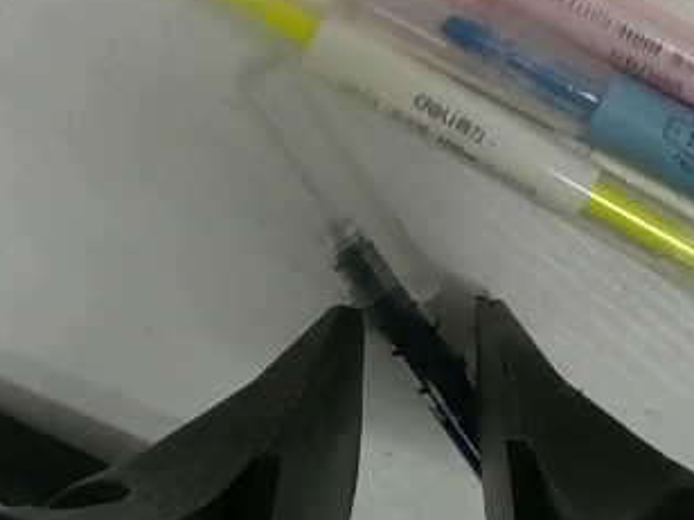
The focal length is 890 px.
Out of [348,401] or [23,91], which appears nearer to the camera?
[348,401]

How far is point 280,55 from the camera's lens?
14.4cm

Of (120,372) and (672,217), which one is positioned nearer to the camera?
(672,217)

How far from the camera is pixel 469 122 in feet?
0.46

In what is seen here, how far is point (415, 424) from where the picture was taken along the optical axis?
160 mm

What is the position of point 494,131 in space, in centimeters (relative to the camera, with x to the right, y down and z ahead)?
(2.3, -2.0, 13.9)

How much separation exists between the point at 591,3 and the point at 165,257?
8.4 centimetres

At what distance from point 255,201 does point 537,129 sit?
1.92 inches

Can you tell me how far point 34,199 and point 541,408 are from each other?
10.4cm

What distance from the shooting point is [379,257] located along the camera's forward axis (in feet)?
0.50

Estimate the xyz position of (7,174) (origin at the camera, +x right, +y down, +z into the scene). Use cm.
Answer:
(-5.9, -1.5, 16.2)

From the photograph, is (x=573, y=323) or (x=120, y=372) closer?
(x=573, y=323)

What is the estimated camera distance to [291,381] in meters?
0.11

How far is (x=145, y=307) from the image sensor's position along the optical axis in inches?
6.47

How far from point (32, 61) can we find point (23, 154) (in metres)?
0.02

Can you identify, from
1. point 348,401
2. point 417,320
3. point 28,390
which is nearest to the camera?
point 348,401

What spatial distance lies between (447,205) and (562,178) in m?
0.02

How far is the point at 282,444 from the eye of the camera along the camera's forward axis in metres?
0.09

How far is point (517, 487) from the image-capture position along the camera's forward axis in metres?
0.08

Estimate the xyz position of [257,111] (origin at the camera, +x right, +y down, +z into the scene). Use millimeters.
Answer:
(-14, -25, 148)

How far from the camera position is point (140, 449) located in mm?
174

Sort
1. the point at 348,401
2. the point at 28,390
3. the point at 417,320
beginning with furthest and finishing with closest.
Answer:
the point at 28,390 > the point at 417,320 > the point at 348,401
